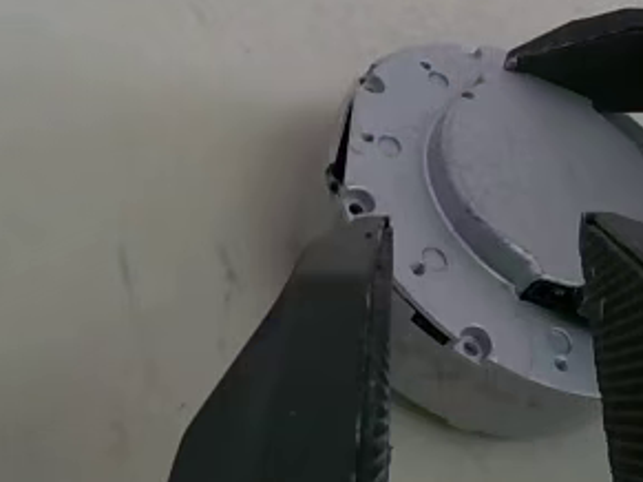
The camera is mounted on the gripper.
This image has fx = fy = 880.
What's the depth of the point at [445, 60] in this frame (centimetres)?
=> roughly 20.2 centimetres
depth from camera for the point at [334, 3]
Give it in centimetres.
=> roughly 25.2 centimetres
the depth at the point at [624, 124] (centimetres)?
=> roughly 20.0 centimetres
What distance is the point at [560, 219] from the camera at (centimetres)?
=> roughly 17.4 centimetres
